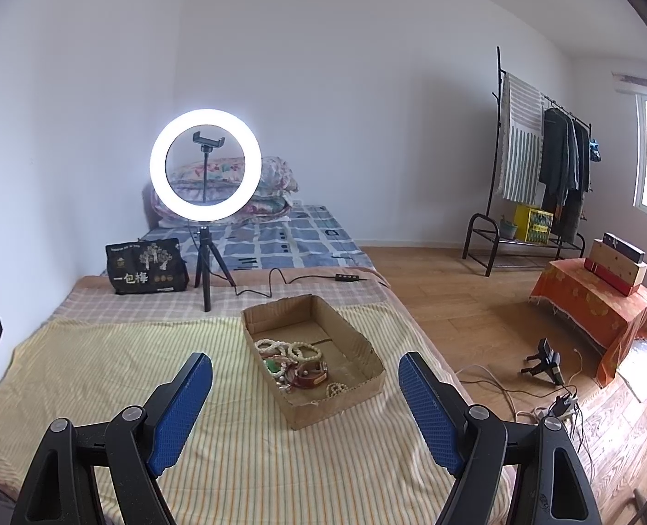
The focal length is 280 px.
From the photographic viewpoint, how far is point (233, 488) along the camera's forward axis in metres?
0.256

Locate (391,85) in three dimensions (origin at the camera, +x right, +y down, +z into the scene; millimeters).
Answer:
(487, -1234, 1652)

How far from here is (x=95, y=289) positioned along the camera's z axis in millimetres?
651

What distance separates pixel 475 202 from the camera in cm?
209.2

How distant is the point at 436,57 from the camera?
5.200 feet

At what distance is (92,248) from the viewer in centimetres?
74.8

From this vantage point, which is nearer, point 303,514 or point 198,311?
point 303,514

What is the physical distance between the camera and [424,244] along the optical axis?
2.174 metres

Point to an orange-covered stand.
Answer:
[597,305]

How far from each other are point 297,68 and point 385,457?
1.968 m

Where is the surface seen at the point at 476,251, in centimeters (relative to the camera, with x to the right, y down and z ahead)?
(126.6, -10.4, 210.0)

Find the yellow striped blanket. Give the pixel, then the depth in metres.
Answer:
(127, 369), 0.411 metres

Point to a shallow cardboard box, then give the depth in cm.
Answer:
(357, 342), 48.8 cm

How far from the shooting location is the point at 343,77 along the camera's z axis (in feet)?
5.240

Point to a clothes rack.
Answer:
[495,134]

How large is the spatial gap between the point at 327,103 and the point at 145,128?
1.129 m

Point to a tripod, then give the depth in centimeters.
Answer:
(205, 167), 56.3 centimeters

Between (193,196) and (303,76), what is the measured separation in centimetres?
107.2

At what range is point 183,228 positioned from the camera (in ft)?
4.188

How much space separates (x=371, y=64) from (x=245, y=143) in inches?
62.70

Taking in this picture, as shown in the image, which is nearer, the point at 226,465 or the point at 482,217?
the point at 226,465

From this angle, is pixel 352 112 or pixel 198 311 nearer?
pixel 198 311

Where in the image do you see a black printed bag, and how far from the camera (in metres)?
(146, 268), 0.655 metres
